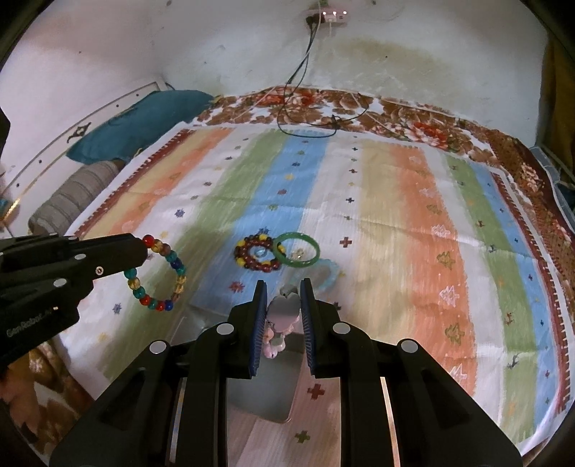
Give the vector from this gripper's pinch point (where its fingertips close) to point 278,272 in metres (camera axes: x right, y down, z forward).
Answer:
(-0.014, 0.019, 0.195)

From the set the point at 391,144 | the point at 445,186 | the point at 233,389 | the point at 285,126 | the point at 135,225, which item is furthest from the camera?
the point at 285,126

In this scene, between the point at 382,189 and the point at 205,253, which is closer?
the point at 205,253

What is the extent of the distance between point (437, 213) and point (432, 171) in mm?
189

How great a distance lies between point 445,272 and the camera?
0.295m

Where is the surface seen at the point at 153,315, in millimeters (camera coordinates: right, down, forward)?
(-196, 119, 269)

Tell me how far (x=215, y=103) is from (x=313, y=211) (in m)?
0.861

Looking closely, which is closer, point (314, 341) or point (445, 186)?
point (314, 341)

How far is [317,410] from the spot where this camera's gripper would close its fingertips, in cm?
16.7

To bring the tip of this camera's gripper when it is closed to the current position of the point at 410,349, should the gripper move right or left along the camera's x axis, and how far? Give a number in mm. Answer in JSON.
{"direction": "right", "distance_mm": 43}

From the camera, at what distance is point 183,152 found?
2.078ft

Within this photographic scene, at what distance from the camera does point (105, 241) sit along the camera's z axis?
0.096 m

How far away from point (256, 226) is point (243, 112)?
2.135 ft

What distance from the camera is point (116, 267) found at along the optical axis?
0.095 meters

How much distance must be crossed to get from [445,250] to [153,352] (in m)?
0.424

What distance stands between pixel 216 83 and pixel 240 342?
122.0 cm

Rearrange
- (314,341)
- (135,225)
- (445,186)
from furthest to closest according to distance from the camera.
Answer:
(445,186) > (135,225) > (314,341)

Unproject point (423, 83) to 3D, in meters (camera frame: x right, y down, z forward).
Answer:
(0.582, -0.643, 0.636)

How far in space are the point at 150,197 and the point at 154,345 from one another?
526mm

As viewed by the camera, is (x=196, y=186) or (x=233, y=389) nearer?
(x=233, y=389)

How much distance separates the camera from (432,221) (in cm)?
37.2

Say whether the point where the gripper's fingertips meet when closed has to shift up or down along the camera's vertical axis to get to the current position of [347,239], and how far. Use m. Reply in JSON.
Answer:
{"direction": "up", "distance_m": 0.029}

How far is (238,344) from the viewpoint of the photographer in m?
0.072

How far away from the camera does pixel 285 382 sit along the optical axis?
0.212 m

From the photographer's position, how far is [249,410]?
18.7 cm

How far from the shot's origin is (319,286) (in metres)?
0.301

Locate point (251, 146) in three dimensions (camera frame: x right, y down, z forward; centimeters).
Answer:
(-10.5, -26.2, 60.9)
